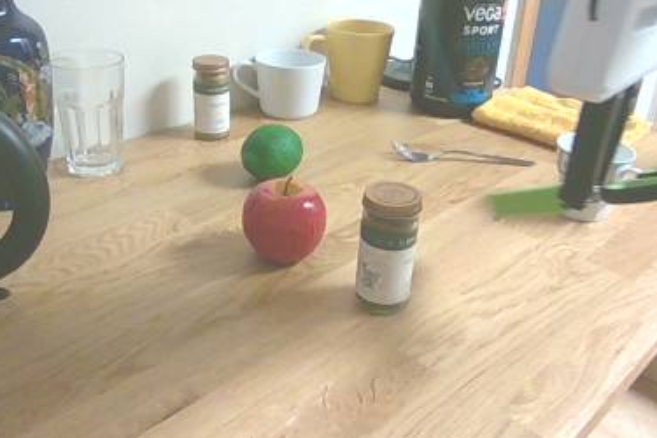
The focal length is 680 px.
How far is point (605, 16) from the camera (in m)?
0.391
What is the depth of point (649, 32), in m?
0.450
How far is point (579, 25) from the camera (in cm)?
40.1
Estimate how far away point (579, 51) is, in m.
0.403
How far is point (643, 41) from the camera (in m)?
0.447
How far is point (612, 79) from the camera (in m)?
0.425
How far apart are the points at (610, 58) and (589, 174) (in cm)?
12.2
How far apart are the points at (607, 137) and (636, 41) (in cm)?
7.9
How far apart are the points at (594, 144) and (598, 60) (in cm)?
11.0
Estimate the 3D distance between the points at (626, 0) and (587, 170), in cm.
15.1
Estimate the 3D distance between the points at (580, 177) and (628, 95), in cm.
6.8
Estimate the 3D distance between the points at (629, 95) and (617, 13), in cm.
12.5
